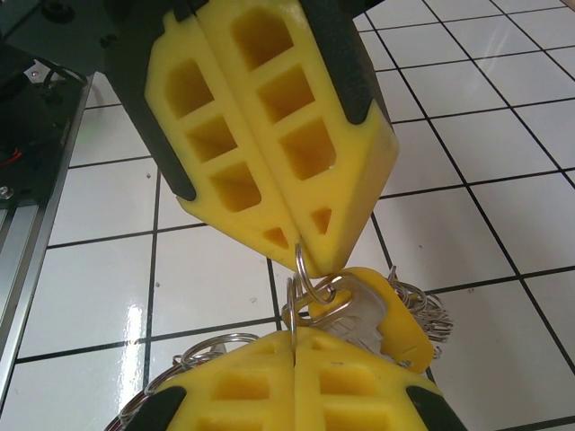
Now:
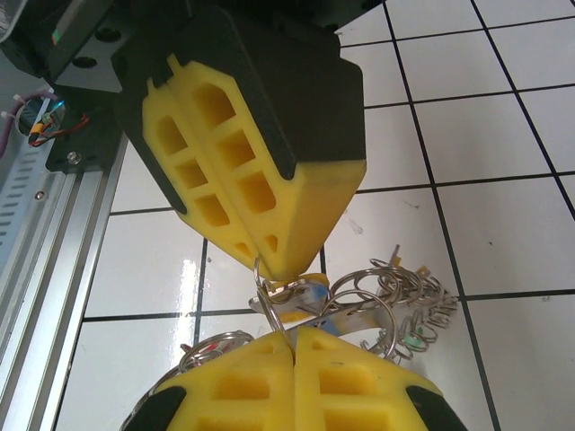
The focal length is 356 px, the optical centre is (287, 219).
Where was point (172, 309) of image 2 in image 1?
[119, 338]
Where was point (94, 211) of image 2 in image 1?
[29, 247]
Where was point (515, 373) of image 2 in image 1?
[452, 358]
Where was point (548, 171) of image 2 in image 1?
[460, 182]
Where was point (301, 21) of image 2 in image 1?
moved
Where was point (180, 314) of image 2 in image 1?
[128, 342]
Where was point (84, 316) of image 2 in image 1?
[17, 357]
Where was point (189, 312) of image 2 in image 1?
[137, 339]
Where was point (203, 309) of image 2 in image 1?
[153, 334]
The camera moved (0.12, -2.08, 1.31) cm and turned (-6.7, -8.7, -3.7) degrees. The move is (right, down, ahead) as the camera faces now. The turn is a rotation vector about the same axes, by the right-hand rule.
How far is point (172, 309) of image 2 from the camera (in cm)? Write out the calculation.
Same point in image 1: (119, 338)
Lens distortion: small
With the camera's turn undone = (119, 338) rotated by (6.7, 8.7, 3.7) degrees = (180, 280)
Shift in y = 280 - 309 = -29 px
Pixels from centre = 280 - 219 = 61 px
Depth = (focal length · move down - pixels from centre · move ahead) / shift = (356 · (-2.08) - 61 · 1.31) / (-29) = (-740.48 - 79.91) / (-29) = -820.39 / (-29) = 28.3 cm
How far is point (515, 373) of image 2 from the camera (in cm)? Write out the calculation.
Same point in image 1: (452, 358)
Lens distortion: small
With the camera's turn undone = (452, 358) rotated by (6.7, 8.7, 3.7) degrees = (506, 334)
Shift in y = 334 - 373 = -39 px
Pixels from centre = 334 - 219 = 115 px
Depth = (focal length · move down - pixels from centre · move ahead) / shift = (356 · (-2.08) - 115 · 1.31) / (-39) = (-740.48 - 150.65) / (-39) = -891.13 / (-39) = 22.8 cm
